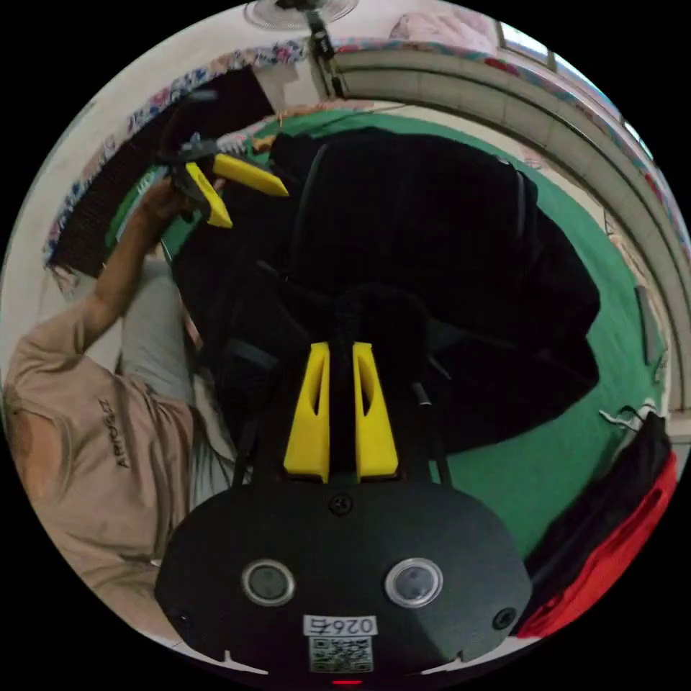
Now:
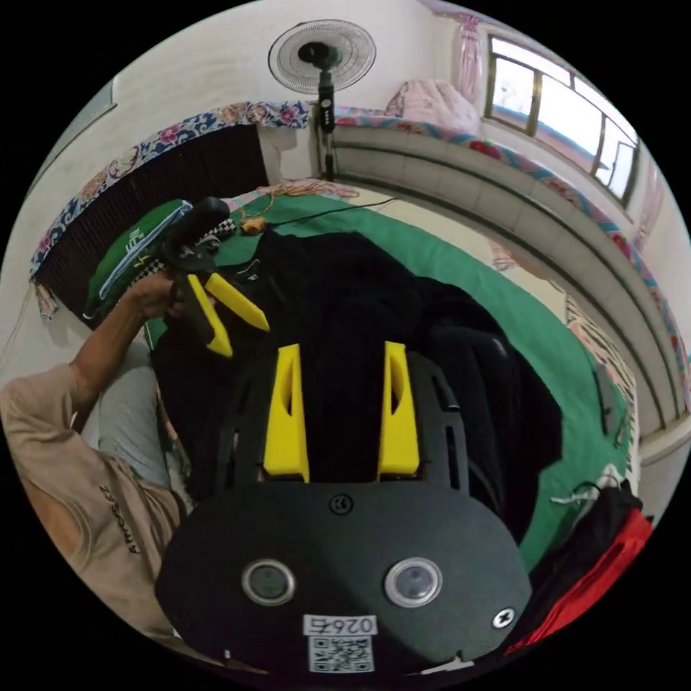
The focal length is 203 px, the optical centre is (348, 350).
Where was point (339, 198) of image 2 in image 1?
[352, 109]
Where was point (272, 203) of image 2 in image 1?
[281, 124]
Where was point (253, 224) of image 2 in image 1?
[263, 142]
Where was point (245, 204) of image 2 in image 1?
[253, 133]
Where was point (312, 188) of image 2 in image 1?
[321, 106]
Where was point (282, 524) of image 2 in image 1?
on the gripper
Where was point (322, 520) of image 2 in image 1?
on the gripper
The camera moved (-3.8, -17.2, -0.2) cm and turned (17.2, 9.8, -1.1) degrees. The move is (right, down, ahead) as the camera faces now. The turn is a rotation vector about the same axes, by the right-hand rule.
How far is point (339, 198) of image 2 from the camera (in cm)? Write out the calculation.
In image 1: (352, 109)
Lens distortion: too large to triangulate
Depth by eye ≈ 84.1 cm
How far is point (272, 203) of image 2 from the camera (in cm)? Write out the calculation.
In image 1: (281, 124)
Lens distortion: too large to triangulate
Depth by eye ≈ 84.2 cm
